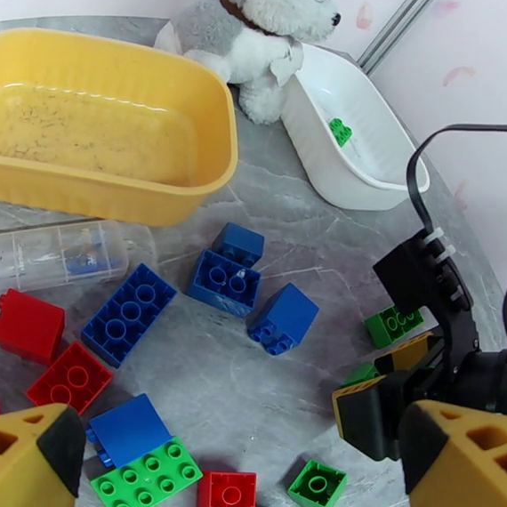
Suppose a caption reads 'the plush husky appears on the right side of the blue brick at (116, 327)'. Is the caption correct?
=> Yes.
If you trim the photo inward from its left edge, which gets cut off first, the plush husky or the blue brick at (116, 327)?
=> The blue brick.
